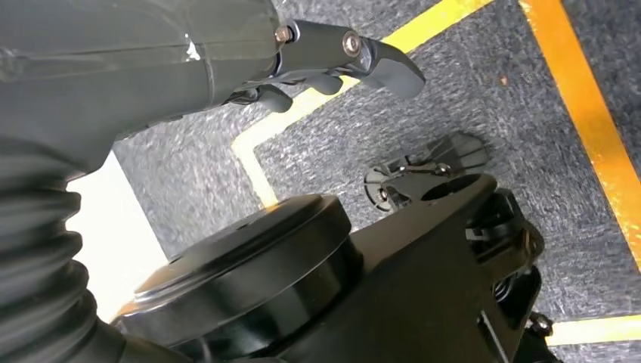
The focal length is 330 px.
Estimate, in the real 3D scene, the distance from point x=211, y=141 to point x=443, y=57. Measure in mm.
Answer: It's about 573 millimeters.
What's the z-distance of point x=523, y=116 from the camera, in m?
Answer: Maybe 0.537 meters.
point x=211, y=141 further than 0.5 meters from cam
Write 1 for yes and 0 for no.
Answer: 1
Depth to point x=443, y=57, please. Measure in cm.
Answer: The depth is 56.7 centimeters.
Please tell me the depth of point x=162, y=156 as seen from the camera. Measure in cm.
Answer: The depth is 92.5 centimeters.
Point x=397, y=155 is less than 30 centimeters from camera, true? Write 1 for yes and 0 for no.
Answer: 0
